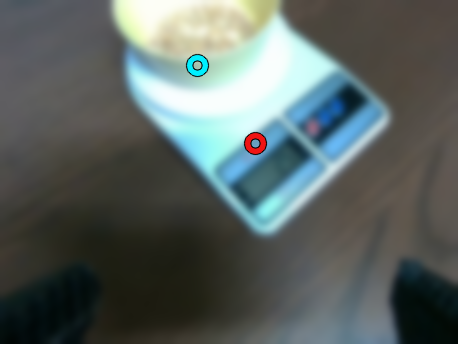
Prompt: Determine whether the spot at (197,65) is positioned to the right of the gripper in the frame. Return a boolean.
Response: false

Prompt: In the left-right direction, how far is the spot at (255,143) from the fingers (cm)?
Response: right by 0.6

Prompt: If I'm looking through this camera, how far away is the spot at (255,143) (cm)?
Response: 23.9

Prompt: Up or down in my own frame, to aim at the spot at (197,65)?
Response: up

